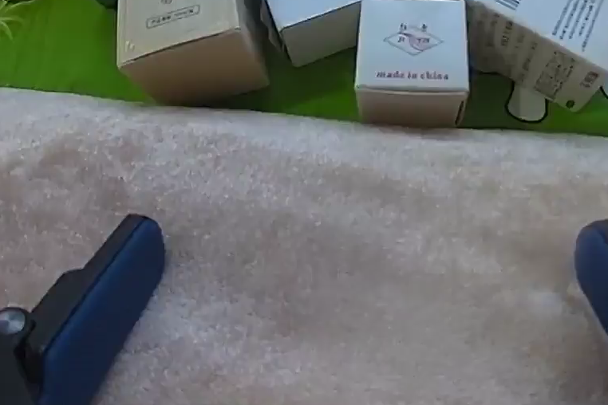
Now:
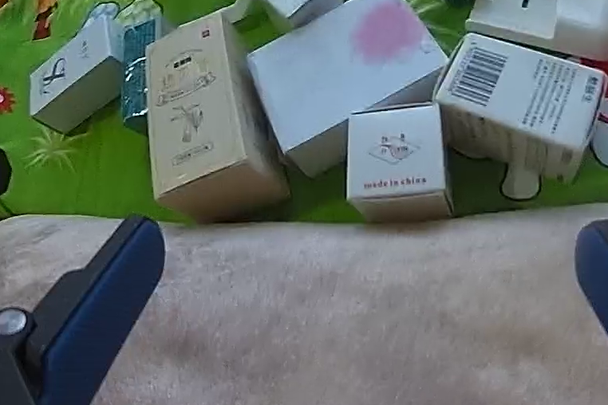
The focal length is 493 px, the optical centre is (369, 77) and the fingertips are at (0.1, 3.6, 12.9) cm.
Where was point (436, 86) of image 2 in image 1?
out of view
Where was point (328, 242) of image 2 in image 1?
[330, 136]
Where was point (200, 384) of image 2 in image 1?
[186, 303]
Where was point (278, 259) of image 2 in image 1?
[273, 147]
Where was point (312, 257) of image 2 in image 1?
[316, 148]
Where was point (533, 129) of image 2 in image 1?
[562, 42]
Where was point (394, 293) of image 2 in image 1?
[424, 197]
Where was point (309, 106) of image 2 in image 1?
out of view
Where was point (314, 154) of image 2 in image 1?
[311, 38]
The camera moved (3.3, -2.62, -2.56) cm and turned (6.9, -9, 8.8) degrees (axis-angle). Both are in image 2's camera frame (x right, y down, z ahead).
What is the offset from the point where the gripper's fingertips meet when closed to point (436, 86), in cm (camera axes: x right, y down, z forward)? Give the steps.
Same point in image 1: out of view, so can't triangulate
Estimated depth ≈ 21.2 cm
Right of the camera = (x - centre x) × depth / focal length = (436 - 369) × 21.2 / 493 = 2.9 cm
Down from the camera = (y - centre y) × depth / focal length = (86 - 77) × 21.2 / 493 = 0.4 cm
Offset = (right, down, depth) - fingertips = (2.9, 0.4, 21.2) - (0.1, 3.6, 12.9) = (2.8, -3.2, 8.3) cm
If I closed now, would that point be between the fingertips? no
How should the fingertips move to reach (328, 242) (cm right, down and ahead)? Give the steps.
Same point in image 1: (330, 136)
Lens distortion: small
Without the rotation = (330, 136) rotated by (-6.9, 9, -8.8) degrees = (422, 197)
Shift in x = 422 - 328 = 94 px
Pixels from centre = 422 - 369 = 53 px
Depth = (focal length × move right - pixels from centre × move ahead) / shift = (493 × 3.3 - 53 × (-2.56)) / 94 = (1626.9 - (-135.68)) / 94 = 1762.58 / 94 = 18.8 cm
Right of the camera ≈ -1.6 cm
Down from the camera ≈ 6.6 cm
Offset = (right, down, depth) - fingertips = (-1.6, 6.6, 18.8) - (0.1, 3.6, 12.9) = (-1.7, 3.0, 5.9) cm
If I closed now, would that point be between the fingertips? no
